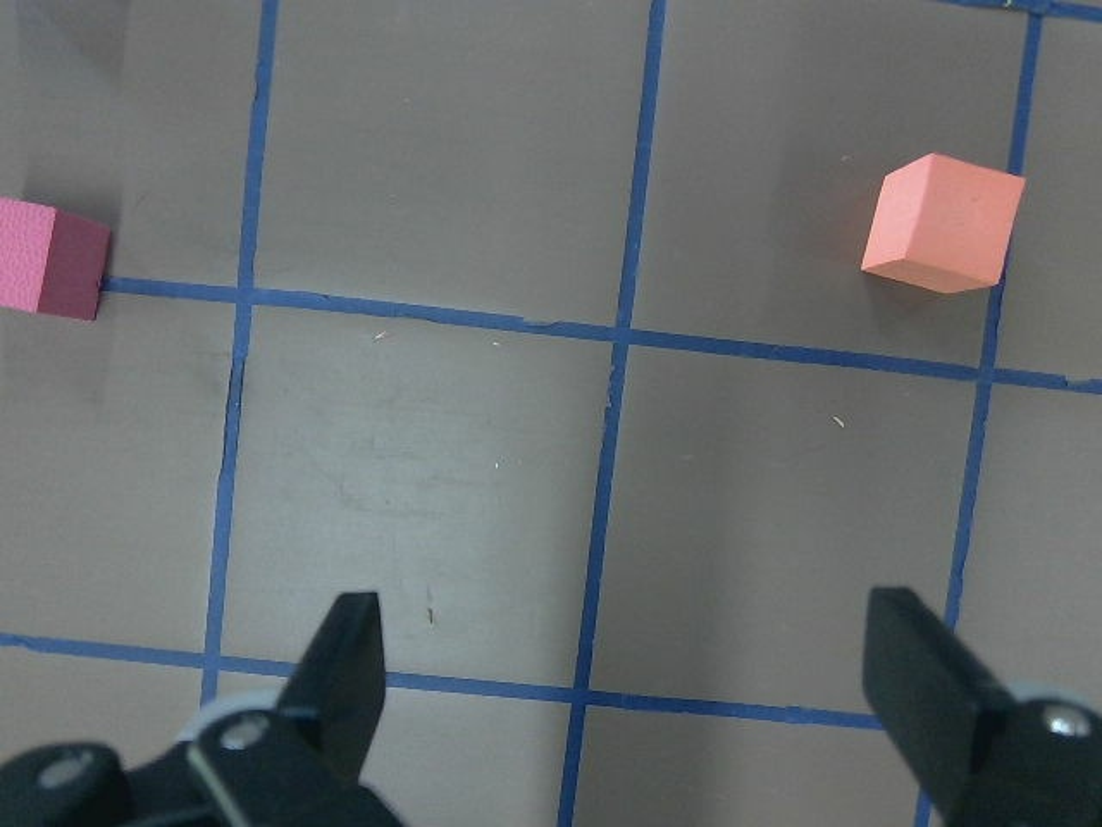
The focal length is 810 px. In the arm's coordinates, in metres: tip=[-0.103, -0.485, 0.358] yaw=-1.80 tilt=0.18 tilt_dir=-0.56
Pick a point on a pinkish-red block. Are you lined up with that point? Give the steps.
Pinkish-red block: at (52, 248)
Where the gripper would land: (564, 451)
Gap right in the image ≈ -0.286 m
Gap up in the image ≈ 0.122 m
Image right, in the arm's axes = (cos(yaw), sin(yaw)) = (cos(-1.80), sin(-1.80)) = (-0.227, -0.974)
Image up, in the arm's axes = (-sin(yaw), cos(yaw)) = (0.974, -0.227)
Move = gap right × image right + gap up × image up = -0.286 × (-0.227, -0.974) + 0.122 × (0.974, -0.227) = (0.184, 0.251) m
Goal = tip + move = (-0.103, -0.485) + (0.184, 0.251) = (0.081, -0.234) m
Distance to move = √(0.184² + 0.251²) = 0.311 m
Lined up (within 0.02 m)? 0.311 ≥ 0.02, so no
